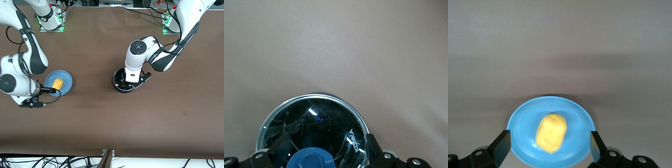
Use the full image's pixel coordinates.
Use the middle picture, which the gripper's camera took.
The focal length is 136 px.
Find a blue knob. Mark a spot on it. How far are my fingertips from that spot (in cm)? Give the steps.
Where the fingertips would meet: pixel (328, 136), depth ~ 16.4 cm
Blue knob: pixel (311, 159), depth ~ 16.4 cm
Ahead = object depth - fingertip depth = 16.4 - 16.4 = 0.0 cm
Right of the fingertips ~ -2.1 cm
Down from the fingertips ~ 2.8 cm
Straight-line distance = sqrt(ahead**2 + right**2 + down**2) = sqrt(0.0**2 + (-2.1)**2 + 2.8**2) = 3.5 cm
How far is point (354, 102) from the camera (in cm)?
29.2
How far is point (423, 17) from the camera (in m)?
0.290
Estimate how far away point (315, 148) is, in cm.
16.0
